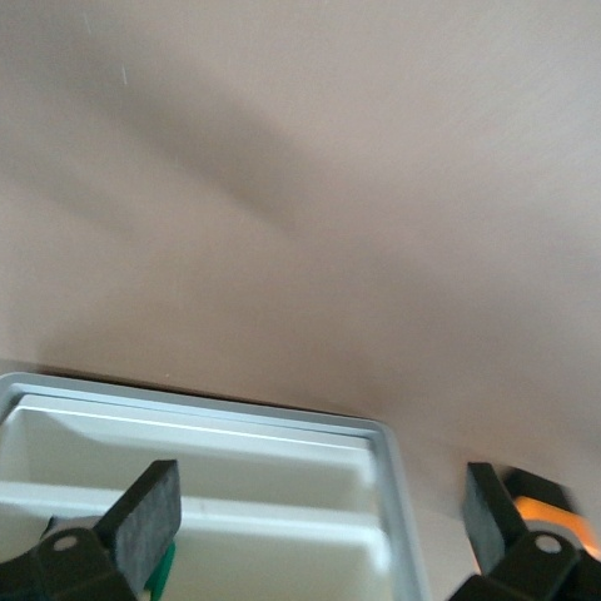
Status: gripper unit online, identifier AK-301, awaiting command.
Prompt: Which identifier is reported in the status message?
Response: AK-301.

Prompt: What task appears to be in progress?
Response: Possibly placing items into, or taking them from, a compartmented container.

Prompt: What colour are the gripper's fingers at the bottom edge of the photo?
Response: Black and dark grey.

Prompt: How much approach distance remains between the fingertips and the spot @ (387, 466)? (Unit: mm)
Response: To be level with the spot @ (387, 466), the gripper must still advance 184 millimeters.

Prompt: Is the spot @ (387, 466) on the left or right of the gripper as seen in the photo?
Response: Aligning the TCP with the spot @ (387, 466) requires a shift to the right.

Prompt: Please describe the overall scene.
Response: A white compartmented container with a grey rim lies at the lower left, on or against a plain beige-grey surface marked by soft shadows. Two dark gripper fingers reach in from the bottom edge. A partly visible green object is beside the left finger, and a blurred orange and black object is beside the right one.

